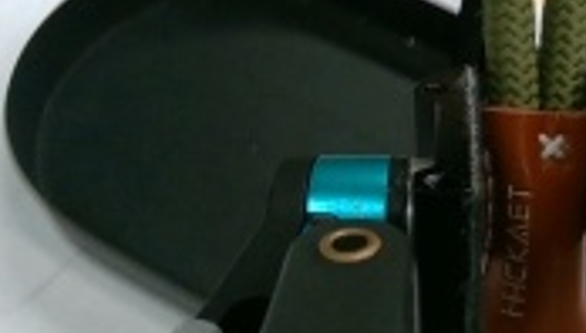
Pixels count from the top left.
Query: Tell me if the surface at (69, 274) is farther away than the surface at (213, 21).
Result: no
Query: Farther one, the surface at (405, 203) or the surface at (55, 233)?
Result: the surface at (55, 233)
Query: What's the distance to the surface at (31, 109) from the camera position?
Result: around 31.1 cm
